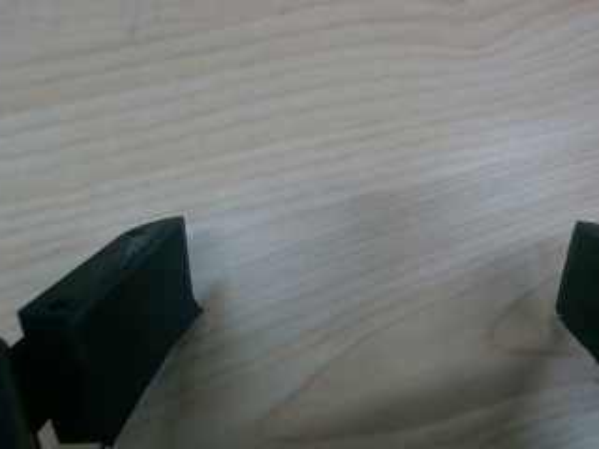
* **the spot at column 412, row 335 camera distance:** 3.8 inches
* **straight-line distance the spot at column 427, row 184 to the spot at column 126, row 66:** 4.3 inches
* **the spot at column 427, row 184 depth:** 4.5 inches
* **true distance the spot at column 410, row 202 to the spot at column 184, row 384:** 2.9 inches
